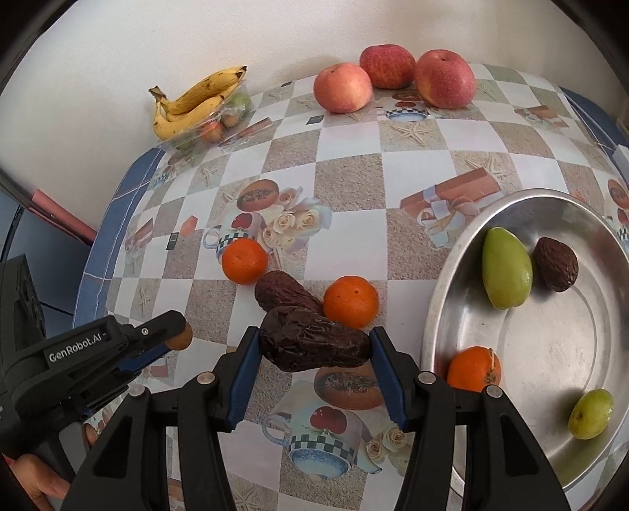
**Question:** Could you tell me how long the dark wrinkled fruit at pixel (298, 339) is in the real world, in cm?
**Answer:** 5.1 cm

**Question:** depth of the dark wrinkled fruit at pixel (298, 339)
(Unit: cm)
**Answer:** 10.4 cm

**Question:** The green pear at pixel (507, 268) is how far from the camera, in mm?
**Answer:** 109 mm

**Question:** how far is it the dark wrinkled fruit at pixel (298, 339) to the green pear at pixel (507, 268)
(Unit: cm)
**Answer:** 12.6 cm

